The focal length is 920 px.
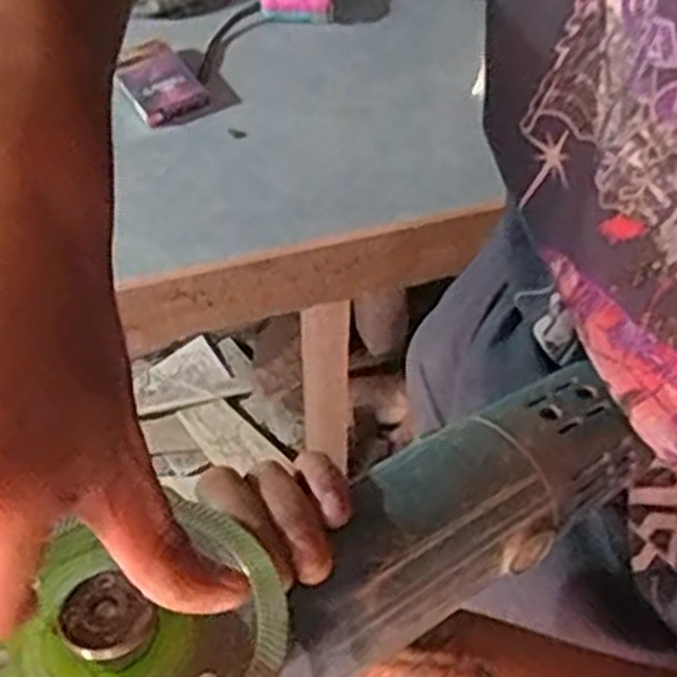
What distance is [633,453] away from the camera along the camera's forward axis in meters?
0.370

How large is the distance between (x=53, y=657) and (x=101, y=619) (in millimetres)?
21

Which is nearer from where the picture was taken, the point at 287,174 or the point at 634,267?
the point at 634,267

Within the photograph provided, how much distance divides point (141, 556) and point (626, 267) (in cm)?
17.8

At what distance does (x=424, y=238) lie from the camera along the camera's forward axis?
78.0cm

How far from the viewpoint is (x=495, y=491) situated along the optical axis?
341mm

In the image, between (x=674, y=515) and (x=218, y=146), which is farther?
(x=218, y=146)

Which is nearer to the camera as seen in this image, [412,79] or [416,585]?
[416,585]

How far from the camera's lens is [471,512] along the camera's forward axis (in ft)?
1.097

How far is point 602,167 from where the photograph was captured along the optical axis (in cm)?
30.1

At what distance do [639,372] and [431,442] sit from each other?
3.29 inches

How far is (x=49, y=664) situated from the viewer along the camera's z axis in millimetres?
267

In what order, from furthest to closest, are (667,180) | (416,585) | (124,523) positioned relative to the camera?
(416,585) → (667,180) → (124,523)

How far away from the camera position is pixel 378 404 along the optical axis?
1587 mm

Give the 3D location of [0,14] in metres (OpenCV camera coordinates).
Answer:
(-0.100, -0.095, 0.273)

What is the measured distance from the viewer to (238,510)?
317 millimetres

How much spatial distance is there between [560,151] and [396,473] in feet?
0.430

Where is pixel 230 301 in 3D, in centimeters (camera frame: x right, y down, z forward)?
(-8.9, -3.0, 75.1)

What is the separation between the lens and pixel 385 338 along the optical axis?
1.608 meters

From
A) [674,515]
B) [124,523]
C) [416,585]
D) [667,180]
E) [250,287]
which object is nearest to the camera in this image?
[124,523]

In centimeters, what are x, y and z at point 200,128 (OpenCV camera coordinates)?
(-12.0, -18.0, 80.1)

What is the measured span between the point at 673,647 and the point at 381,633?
0.145 metres

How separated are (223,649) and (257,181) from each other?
1.762ft
